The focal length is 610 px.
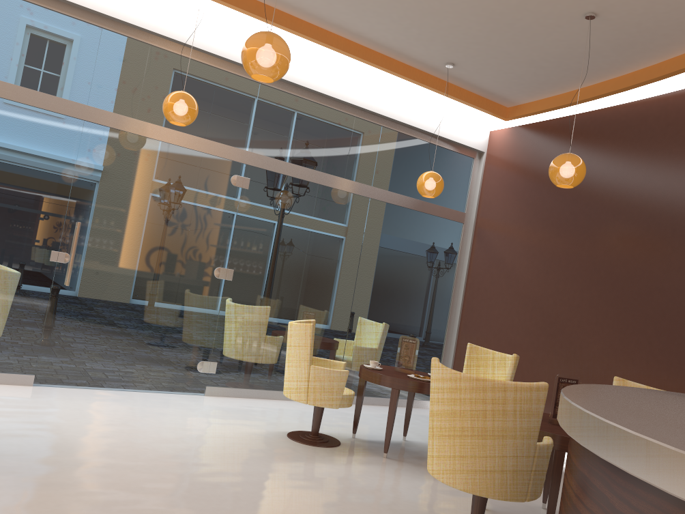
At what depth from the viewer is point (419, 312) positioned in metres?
7.82

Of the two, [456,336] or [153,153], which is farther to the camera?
[456,336]

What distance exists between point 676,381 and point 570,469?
412 centimetres

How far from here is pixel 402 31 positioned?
610 cm

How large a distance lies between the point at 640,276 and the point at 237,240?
13.5 ft

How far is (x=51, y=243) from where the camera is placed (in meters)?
5.56

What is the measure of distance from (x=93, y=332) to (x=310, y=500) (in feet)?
10.0

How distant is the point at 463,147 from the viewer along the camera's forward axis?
8087 mm

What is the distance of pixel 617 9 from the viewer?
5.03 metres

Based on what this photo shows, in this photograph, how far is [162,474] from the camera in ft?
12.4

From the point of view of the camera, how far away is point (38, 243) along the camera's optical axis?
18.1ft

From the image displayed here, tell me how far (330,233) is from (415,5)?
106 inches

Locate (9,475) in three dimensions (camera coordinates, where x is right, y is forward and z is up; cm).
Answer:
(-186, 337, -122)

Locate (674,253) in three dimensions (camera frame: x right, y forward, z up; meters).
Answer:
(3.09, 5.63, 0.03)

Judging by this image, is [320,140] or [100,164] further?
[320,140]

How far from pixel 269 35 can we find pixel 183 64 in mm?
2921

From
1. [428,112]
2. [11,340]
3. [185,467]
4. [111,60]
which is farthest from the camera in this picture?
[428,112]

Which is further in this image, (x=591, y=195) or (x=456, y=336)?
(x=456, y=336)

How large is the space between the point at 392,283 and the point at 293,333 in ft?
8.76

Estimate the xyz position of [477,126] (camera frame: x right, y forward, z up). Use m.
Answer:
(1.80, 8.10, 1.74)

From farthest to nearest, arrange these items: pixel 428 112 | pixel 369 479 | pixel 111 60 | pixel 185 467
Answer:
pixel 428 112, pixel 111 60, pixel 369 479, pixel 185 467

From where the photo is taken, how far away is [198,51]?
619 centimetres

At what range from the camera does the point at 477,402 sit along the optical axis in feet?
10.8
